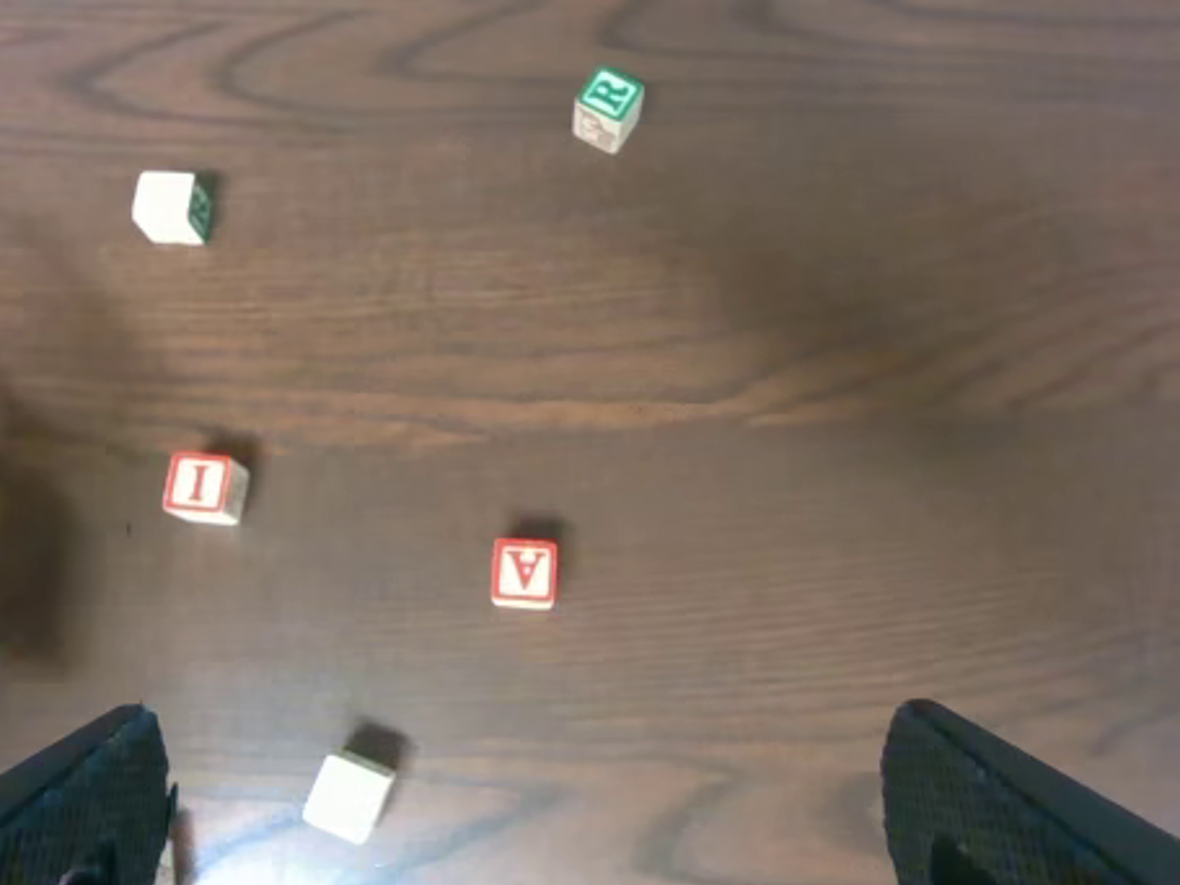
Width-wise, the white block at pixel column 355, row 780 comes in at thirty-two millimetres.
